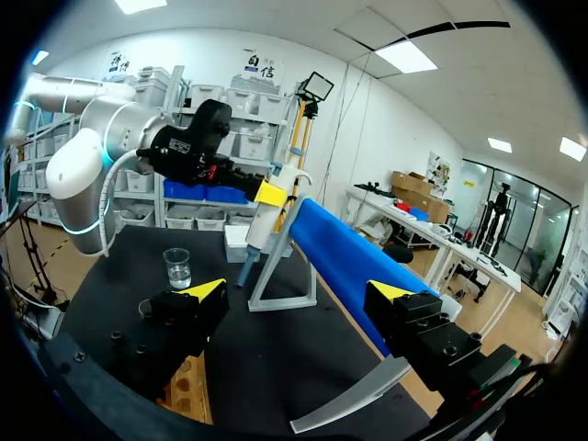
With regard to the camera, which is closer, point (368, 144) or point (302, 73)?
point (302, 73)

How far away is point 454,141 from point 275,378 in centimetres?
569.0

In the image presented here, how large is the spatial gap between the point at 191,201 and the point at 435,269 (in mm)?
2258

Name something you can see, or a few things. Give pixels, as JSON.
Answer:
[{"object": "glass beaker", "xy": [176, 268]}]

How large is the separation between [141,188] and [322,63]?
8.643 ft

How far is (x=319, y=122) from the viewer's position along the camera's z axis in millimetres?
2327

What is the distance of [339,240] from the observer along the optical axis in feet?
0.734

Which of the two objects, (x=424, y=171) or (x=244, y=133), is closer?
(x=244, y=133)

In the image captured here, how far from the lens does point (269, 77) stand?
189.7 cm

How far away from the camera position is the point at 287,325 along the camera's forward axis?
36.9 cm

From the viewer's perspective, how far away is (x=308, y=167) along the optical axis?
2.498 m

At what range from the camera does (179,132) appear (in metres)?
0.189

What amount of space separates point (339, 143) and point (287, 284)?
2.438 m

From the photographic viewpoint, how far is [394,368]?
10.0cm

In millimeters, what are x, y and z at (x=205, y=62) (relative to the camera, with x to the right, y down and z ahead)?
(-1090, -1790, 1555)

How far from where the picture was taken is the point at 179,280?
0.374 m

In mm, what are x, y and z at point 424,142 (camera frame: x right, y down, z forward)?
(2581, -1468, 3130)

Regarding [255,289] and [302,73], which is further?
[302,73]
